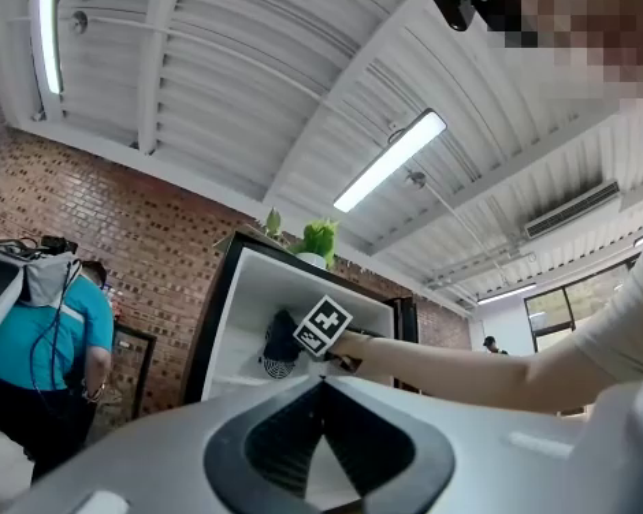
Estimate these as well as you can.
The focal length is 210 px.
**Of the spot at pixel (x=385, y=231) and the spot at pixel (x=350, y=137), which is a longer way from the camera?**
spot at pixel (x=385, y=231)

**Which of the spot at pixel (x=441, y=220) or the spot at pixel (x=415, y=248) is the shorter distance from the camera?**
spot at pixel (x=441, y=220)

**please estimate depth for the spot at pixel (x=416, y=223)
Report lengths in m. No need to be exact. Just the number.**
2.6

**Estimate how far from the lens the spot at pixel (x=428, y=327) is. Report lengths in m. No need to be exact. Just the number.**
3.3

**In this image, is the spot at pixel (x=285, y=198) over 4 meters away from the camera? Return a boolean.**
false

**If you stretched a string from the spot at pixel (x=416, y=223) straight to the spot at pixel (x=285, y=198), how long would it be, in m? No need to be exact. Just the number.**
1.7

